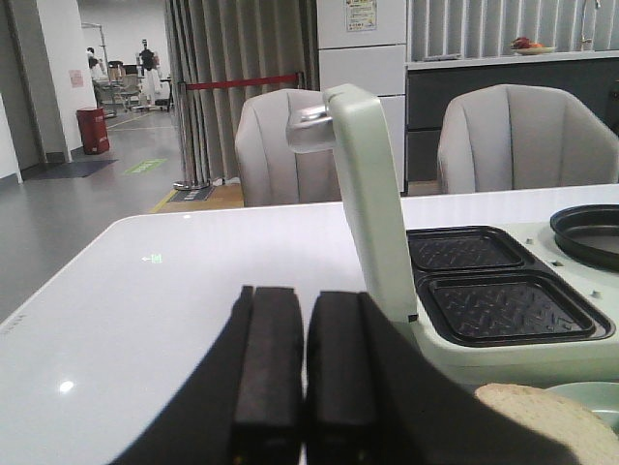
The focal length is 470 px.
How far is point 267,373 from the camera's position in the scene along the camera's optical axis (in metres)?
0.083

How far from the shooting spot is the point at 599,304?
0.398 metres

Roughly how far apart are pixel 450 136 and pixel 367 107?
1075 mm

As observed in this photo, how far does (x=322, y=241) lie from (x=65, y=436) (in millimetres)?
434

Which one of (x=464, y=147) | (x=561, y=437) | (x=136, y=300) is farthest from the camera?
(x=464, y=147)

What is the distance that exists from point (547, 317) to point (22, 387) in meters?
0.464

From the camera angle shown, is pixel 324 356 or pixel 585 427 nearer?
pixel 324 356

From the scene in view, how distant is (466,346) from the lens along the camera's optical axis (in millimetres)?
356

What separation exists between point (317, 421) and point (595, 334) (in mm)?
365

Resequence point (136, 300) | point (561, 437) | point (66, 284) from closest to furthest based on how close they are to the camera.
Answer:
1. point (561, 437)
2. point (136, 300)
3. point (66, 284)

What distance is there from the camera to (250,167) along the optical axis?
1.622 metres

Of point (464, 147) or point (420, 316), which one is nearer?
point (420, 316)

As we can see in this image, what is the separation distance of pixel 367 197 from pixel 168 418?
0.834ft

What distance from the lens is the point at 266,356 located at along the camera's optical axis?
87 millimetres

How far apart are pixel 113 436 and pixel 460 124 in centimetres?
120.1

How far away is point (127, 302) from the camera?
1.888 feet

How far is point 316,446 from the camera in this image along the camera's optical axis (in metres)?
0.077

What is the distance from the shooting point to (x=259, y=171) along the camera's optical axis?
5.453ft

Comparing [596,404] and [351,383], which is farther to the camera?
[596,404]

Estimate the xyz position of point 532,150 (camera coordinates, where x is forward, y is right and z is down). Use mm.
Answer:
(1357, 631, -171)

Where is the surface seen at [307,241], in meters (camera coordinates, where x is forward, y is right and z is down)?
(0.733, -0.005, 0.047)

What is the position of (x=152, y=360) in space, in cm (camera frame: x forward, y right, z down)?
(45.9, -15.2, 14.4)

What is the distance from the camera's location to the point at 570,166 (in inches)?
51.80
